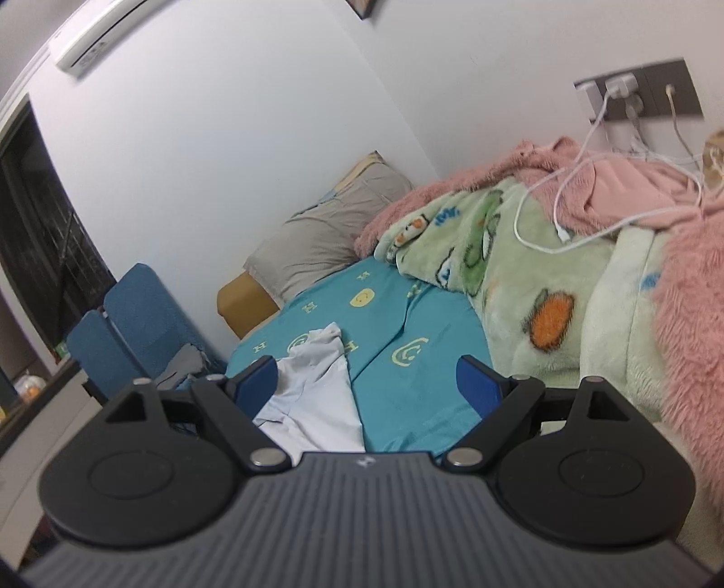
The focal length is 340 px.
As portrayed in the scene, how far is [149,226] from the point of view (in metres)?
1.283

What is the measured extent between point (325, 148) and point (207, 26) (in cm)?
86.8

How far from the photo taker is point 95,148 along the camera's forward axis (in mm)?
1122

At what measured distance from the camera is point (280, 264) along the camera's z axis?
119.9cm

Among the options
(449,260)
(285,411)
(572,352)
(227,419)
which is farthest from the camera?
(449,260)

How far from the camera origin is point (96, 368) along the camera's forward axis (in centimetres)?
127.4

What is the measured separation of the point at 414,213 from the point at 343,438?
570 millimetres

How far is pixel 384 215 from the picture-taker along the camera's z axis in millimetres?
1006

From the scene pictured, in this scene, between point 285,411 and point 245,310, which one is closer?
point 285,411

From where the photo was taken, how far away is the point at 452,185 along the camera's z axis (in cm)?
78.9

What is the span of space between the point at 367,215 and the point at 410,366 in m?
0.760

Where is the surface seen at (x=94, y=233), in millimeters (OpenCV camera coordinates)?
(-1330, -225, 1232)

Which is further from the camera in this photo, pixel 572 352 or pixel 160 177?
pixel 160 177

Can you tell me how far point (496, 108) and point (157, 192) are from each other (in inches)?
53.70

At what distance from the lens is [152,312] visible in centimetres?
134.1

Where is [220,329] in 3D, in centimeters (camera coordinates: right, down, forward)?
(-68.2, 23.1, 144.9)

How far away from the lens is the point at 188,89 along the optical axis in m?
1.162

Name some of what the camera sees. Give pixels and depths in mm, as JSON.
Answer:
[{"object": "grey pillow", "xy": [326, 230], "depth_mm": 1199}, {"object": "garment", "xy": [317, 389], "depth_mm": 582}]
